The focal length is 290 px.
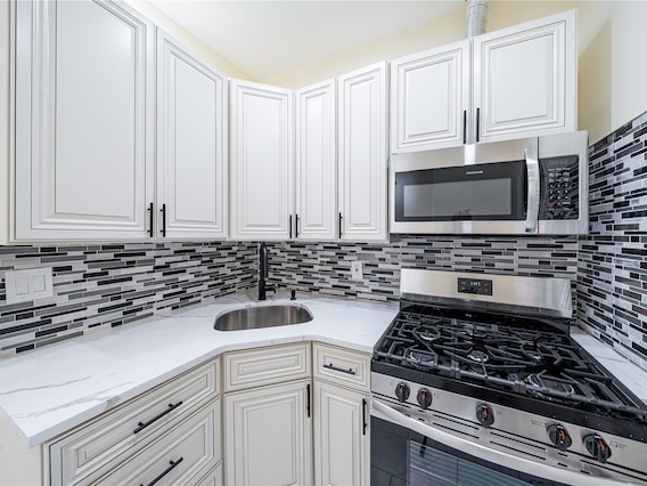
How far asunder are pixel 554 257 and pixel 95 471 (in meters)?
1.97

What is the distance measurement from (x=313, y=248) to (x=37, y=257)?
1.44 metres

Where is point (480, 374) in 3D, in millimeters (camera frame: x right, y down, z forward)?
(505, 424, 925)

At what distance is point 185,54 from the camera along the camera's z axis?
1.36m

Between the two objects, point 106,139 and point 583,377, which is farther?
point 106,139

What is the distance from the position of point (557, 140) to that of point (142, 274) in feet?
6.56

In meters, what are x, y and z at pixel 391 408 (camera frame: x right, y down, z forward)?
(0.25, 0.61, 1.05)

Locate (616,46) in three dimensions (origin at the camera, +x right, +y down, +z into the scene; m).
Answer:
(1.11, -0.74, 1.08)

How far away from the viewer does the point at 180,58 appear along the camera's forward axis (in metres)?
1.34

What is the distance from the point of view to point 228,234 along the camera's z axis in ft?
5.29

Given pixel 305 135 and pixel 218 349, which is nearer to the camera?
pixel 218 349

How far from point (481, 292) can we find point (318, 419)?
1.01 m

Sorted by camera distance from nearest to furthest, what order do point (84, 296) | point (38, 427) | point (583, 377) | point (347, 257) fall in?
1. point (38, 427)
2. point (583, 377)
3. point (84, 296)
4. point (347, 257)

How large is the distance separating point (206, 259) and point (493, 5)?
2.22 meters

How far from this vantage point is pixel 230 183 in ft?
5.30

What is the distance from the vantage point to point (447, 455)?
95cm

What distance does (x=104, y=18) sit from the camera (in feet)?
3.47

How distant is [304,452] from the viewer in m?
1.35

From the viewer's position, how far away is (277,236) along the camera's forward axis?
1734 mm

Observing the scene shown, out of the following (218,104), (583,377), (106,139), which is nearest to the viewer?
(583,377)

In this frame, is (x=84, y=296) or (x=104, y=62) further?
(x=84, y=296)

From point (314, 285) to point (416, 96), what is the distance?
135cm

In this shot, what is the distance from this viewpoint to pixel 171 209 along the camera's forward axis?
1.30 m
